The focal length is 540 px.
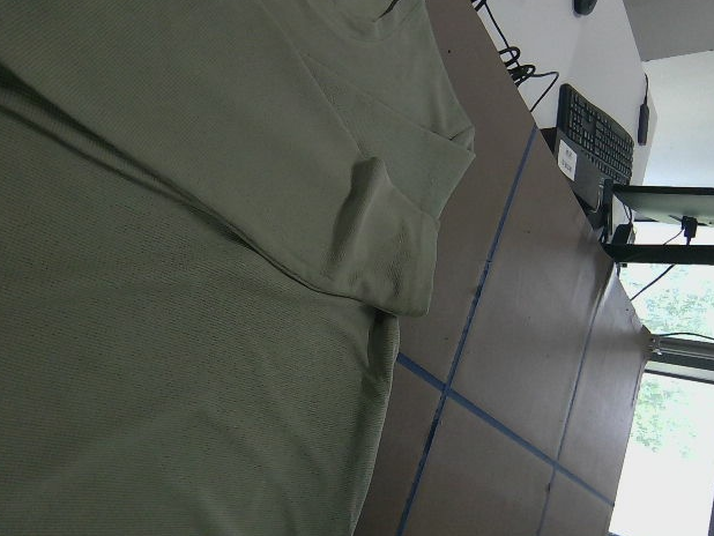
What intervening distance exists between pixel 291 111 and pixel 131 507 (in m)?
0.310

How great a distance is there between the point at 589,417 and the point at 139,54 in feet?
3.242

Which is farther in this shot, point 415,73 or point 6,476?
point 415,73

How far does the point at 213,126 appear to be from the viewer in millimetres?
378

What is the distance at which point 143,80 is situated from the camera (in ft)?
1.116

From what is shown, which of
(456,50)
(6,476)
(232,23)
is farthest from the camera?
(456,50)

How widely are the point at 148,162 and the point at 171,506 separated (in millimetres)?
236

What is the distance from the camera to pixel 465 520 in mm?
688

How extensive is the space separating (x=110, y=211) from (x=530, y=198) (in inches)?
23.55

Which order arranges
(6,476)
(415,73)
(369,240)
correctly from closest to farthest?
1. (6,476)
2. (369,240)
3. (415,73)

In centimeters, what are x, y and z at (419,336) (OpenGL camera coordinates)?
(6.9, -7.6, -59.1)

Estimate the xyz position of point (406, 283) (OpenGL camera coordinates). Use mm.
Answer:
(48, -15, -528)

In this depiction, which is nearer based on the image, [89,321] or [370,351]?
[89,321]

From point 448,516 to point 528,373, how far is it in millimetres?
251

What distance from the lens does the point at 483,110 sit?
0.658 m

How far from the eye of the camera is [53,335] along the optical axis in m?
0.310

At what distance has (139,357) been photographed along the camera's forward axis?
349 mm

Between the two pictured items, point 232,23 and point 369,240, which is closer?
point 232,23

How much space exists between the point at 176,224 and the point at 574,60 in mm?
1009

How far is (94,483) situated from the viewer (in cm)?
33.2

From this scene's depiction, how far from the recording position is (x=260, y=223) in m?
0.410

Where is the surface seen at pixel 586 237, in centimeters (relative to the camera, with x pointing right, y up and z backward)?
(40.2, 5.4, -94.3)

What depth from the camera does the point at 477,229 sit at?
667 mm
